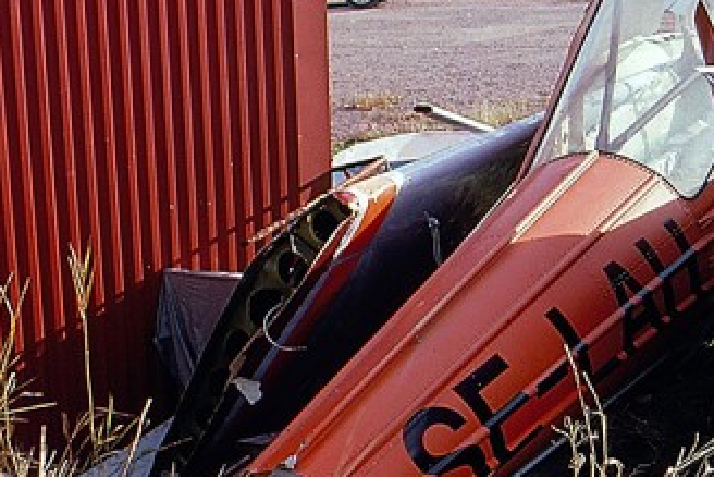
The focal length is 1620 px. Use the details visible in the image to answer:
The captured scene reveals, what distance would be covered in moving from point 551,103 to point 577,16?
15461mm

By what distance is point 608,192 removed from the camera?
252 inches

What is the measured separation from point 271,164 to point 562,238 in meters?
2.27

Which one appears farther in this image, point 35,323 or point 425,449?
point 35,323

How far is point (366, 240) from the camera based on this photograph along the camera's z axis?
6.95m

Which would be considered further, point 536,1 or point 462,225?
point 536,1

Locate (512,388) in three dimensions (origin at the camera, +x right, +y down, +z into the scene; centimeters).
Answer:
(56, 54, 578)

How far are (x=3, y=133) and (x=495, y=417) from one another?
2.55m

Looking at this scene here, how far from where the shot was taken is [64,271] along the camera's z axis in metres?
7.25

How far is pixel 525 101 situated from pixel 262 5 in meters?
8.07

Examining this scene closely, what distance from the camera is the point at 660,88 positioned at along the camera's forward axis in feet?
22.7

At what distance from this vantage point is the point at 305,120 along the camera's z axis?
8127 millimetres

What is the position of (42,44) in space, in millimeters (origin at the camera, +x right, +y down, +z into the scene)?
(-1334, -825, 7059)

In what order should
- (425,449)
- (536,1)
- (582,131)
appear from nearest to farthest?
(425,449) < (582,131) < (536,1)

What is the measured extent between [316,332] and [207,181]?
4.37ft

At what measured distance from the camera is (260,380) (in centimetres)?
664

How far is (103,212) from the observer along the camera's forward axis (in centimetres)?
737

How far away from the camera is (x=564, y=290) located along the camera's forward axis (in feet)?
19.7

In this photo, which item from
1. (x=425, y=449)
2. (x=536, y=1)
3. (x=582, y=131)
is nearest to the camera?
(x=425, y=449)

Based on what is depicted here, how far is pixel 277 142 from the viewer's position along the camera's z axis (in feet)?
26.4

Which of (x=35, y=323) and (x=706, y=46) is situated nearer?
(x=706, y=46)

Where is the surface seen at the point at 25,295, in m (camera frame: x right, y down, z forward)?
(-1.42, 0.24, 7.10)

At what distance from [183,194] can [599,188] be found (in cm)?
219
